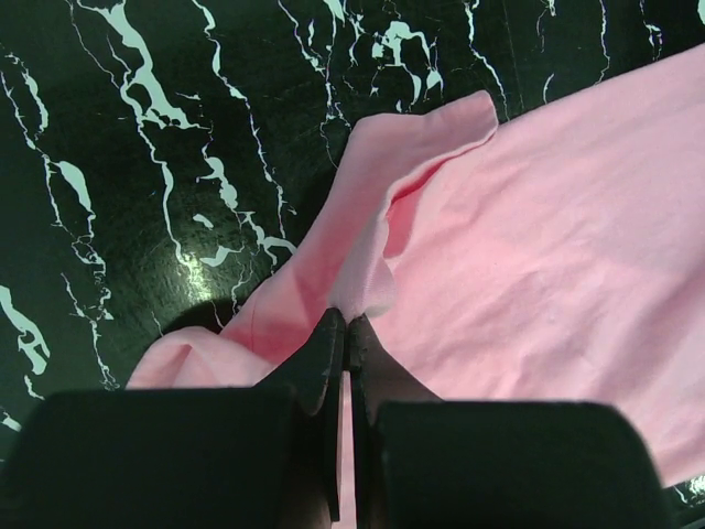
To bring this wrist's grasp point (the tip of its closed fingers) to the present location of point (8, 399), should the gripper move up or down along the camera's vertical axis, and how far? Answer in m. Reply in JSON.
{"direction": "down", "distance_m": 0.052}

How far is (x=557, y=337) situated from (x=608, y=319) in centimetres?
3.7

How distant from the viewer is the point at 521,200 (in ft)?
0.82

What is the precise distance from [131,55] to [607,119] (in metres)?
0.26

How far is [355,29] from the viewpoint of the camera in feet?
0.73

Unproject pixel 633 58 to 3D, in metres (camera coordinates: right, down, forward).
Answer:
(0.166, -0.124, 0.252)

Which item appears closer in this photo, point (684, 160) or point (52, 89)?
point (52, 89)

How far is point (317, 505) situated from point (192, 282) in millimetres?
190

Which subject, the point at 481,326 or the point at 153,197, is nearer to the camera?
the point at 153,197

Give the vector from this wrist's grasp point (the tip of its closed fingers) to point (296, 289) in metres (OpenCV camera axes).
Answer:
(-0.029, -0.008, 0.081)

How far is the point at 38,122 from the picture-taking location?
207mm

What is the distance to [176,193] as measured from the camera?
0.736 ft

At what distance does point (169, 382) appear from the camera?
0.767 ft

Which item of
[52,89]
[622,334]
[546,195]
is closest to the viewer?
[52,89]

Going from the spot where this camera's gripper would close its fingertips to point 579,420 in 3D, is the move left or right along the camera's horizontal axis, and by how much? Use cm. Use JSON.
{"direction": "right", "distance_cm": 1.9}

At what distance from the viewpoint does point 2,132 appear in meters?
0.21

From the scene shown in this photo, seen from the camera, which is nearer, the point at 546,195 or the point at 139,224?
the point at 139,224

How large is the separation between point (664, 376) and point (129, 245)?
344mm

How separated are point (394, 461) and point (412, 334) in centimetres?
23.0

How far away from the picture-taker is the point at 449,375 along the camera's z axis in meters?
0.27

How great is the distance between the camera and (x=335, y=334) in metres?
0.12

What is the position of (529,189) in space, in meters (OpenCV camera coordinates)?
(0.103, -0.047, 0.250)

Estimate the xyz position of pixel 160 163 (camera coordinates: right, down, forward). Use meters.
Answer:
(-0.100, -0.054, 0.220)

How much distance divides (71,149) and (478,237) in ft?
0.73

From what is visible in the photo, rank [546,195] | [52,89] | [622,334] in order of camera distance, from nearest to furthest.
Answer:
[52,89], [546,195], [622,334]

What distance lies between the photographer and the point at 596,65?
24.9cm

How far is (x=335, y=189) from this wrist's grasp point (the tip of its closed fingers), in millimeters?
105
